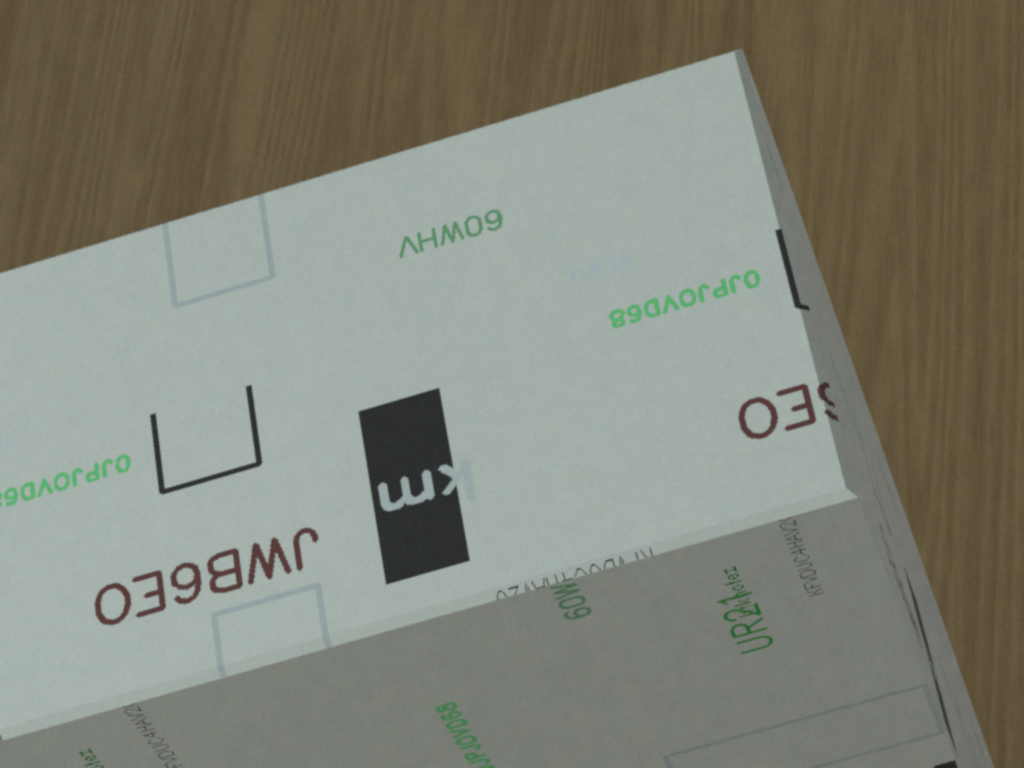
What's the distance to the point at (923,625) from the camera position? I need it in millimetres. 371
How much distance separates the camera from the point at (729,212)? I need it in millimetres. 330
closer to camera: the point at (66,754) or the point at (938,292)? point at (66,754)
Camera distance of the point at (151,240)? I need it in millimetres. 347
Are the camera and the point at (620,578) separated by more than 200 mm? yes
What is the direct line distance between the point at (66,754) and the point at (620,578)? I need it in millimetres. 54
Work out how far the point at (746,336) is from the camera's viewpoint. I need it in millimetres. 322
